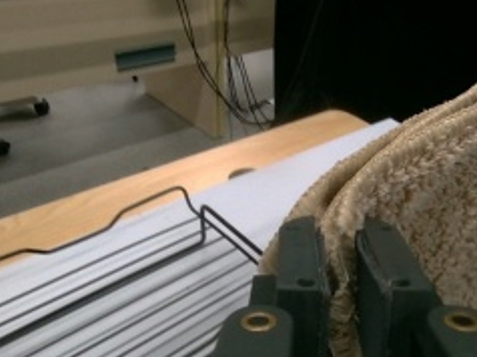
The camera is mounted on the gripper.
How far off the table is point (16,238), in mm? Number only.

0

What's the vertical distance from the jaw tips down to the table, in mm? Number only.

198

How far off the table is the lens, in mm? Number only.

273

